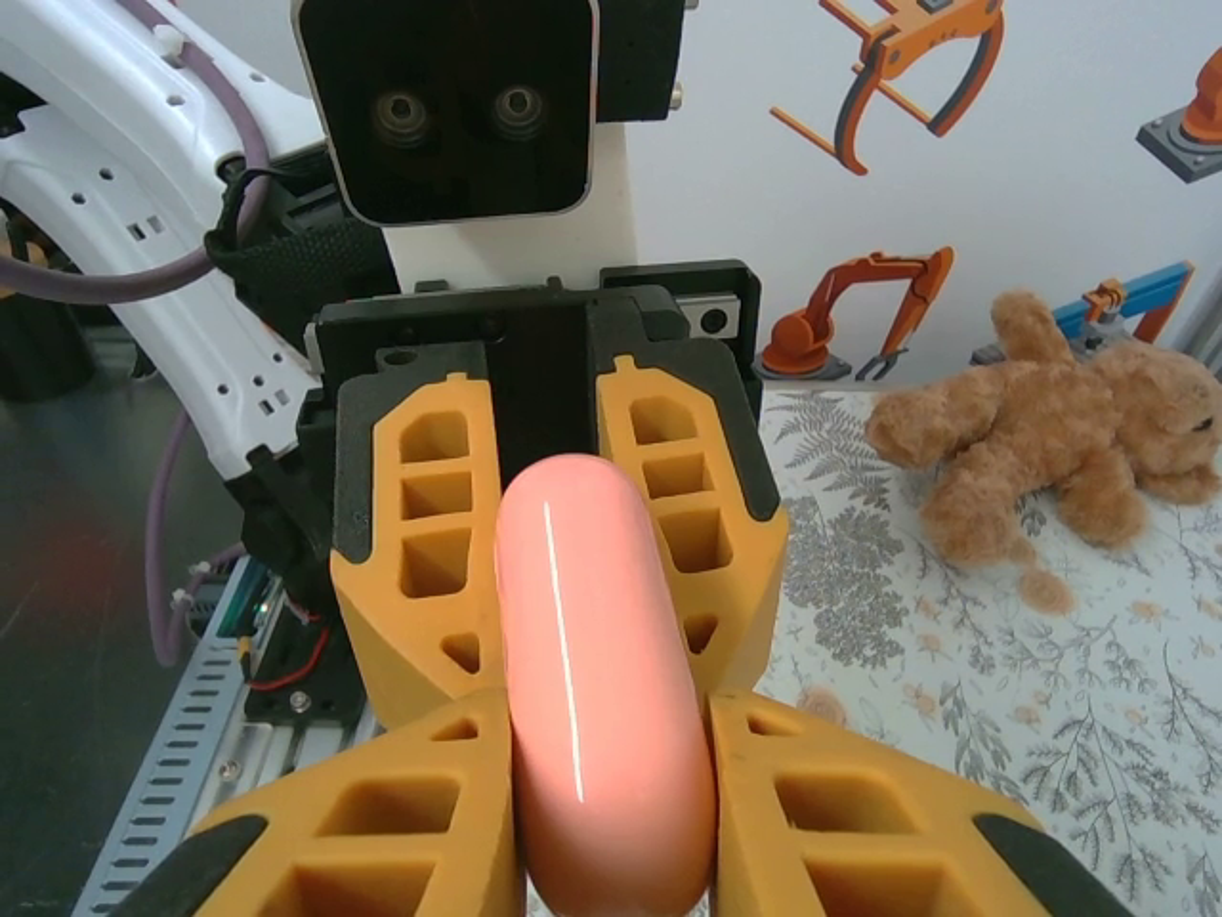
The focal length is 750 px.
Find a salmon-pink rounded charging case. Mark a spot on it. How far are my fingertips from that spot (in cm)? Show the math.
Where the fingertips would meet: at (617, 731), depth ≈ 9.4 cm
Salmon-pink rounded charging case: at (613, 765), depth ≈ 7.3 cm
Forward = object depth - fingertip depth = 7.3 - 9.4 = -2.1 cm
Right of the fingertips ≈ 0.0 cm
Down from the fingertips ≈ -0.4 cm
Straight-line distance = √(forward² + right² + down²) = √((-2.1)² + 0.0² + (-0.4)²) = 2.1 cm
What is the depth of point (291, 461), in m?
0.42
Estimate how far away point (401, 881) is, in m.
0.06
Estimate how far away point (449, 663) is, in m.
0.10
